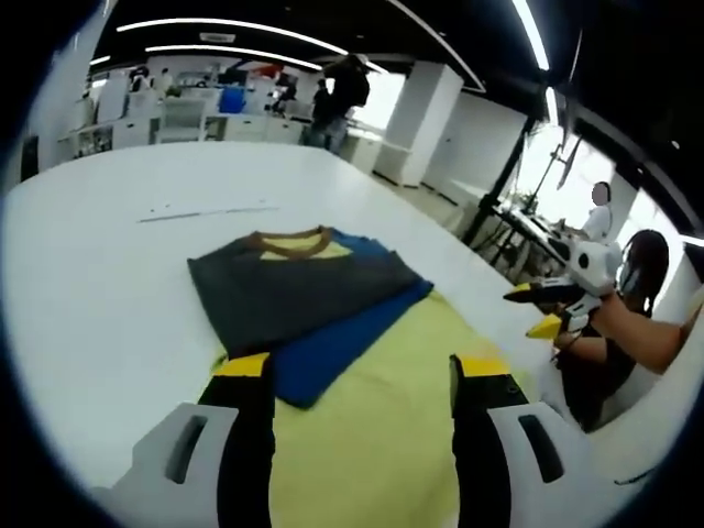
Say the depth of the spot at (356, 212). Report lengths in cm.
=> 53.2 cm
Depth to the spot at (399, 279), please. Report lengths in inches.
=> 13.7 in
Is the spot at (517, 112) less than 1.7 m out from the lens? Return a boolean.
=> False
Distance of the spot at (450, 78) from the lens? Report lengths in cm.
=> 310.3 cm
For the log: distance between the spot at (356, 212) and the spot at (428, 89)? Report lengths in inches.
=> 163.6 in
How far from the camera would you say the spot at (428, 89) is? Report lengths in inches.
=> 127.4 in
